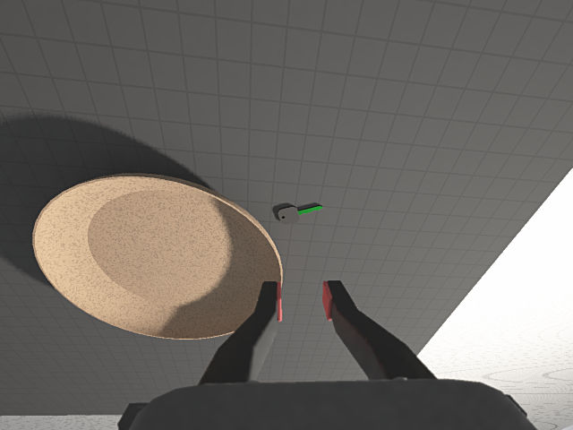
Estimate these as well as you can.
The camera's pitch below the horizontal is 54°.
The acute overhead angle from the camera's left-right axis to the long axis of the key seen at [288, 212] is 15°.
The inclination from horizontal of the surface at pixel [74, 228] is 30°.
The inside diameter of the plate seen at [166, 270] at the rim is 28 cm.
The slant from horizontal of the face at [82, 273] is 35°.
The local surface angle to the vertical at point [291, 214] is 90°.
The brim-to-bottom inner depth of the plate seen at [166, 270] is 3 cm.
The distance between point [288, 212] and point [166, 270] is 19 cm.
